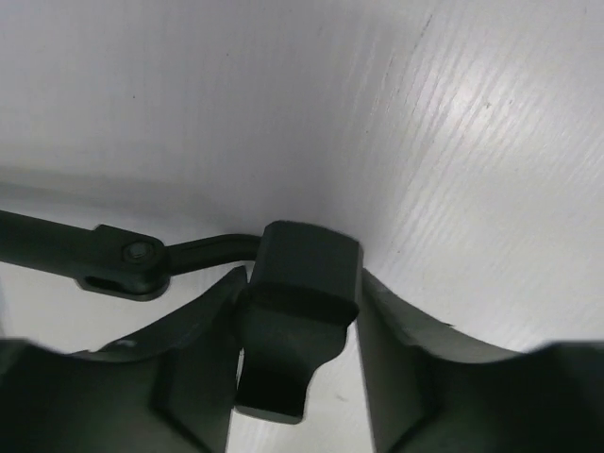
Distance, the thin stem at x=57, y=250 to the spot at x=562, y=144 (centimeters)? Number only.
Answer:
16.7
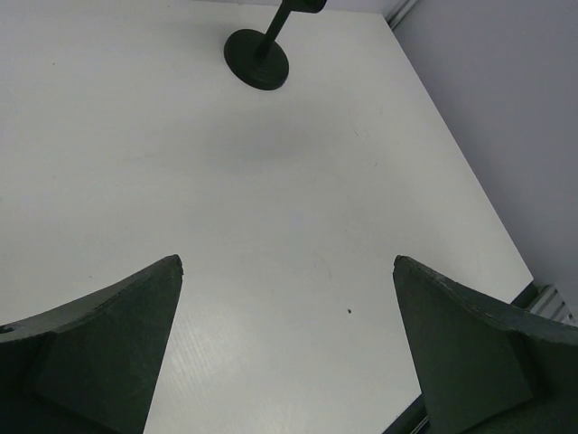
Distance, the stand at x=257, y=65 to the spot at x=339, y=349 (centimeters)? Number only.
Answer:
44.5
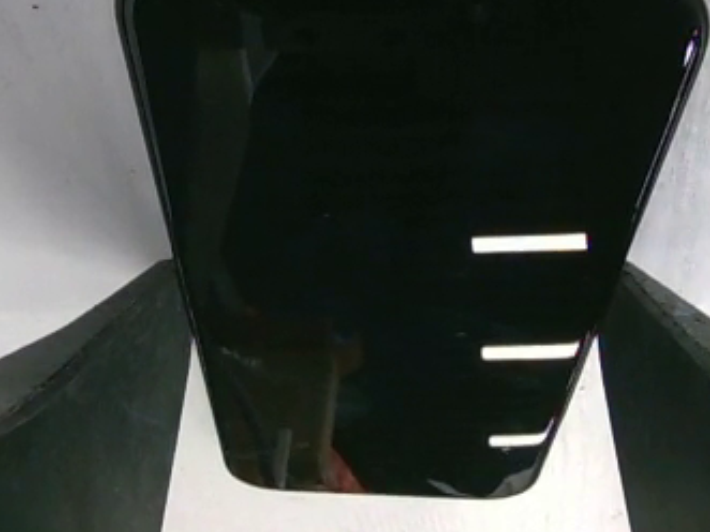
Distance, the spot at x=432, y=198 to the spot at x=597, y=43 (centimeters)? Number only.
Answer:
3.2
